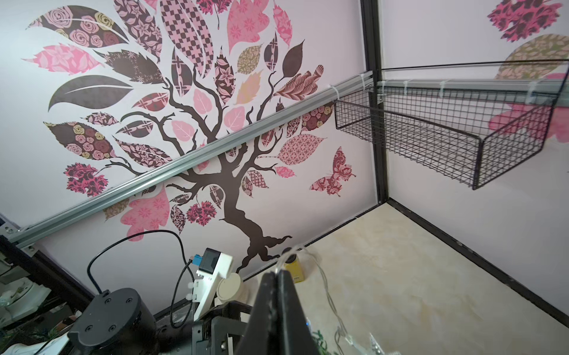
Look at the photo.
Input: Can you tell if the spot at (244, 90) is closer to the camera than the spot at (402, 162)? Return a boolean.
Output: true
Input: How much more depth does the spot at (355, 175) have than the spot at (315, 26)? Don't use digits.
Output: twenty-three centimetres
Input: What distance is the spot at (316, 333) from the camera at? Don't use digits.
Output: fifty-one centimetres
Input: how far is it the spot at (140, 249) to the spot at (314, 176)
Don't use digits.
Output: fifty-nine centimetres
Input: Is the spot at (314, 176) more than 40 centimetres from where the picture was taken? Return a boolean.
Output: true
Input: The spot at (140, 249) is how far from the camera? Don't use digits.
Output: sixty centimetres
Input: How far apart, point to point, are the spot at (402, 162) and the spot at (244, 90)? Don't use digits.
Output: fifty-six centimetres
